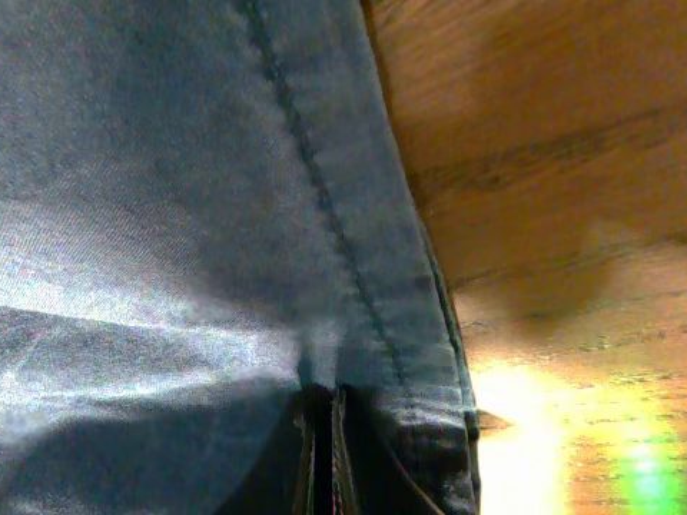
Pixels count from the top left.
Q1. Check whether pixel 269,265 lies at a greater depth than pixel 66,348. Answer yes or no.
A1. no

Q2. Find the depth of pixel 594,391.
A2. about 7.9 centimetres

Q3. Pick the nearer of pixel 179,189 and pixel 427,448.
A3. pixel 179,189

